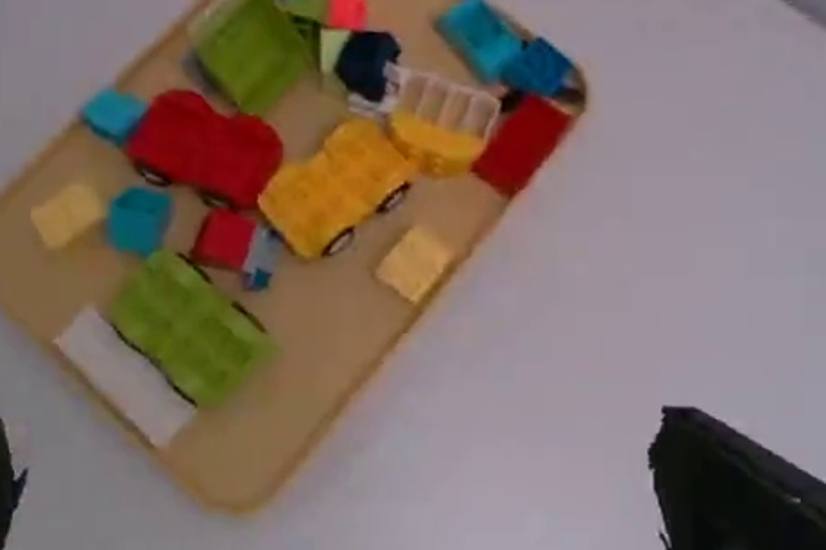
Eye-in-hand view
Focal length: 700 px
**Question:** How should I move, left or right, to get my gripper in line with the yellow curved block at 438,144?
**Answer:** right

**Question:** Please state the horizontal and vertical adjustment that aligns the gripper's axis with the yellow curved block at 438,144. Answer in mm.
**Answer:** 67 mm right / 95 mm down

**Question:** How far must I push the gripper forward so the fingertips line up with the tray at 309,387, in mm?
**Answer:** about 265 mm

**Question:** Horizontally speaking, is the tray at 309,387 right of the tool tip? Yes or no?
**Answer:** no

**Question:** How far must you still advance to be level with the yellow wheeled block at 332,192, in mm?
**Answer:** about 329 mm

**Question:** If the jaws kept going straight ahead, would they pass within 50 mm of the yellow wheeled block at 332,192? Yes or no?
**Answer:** no

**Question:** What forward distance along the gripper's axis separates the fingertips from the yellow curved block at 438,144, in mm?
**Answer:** about 348 mm

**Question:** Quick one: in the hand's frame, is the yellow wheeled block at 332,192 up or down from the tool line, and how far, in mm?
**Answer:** 120 mm down

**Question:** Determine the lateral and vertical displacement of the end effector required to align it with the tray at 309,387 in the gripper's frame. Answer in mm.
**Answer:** 15 mm left / 223 mm down

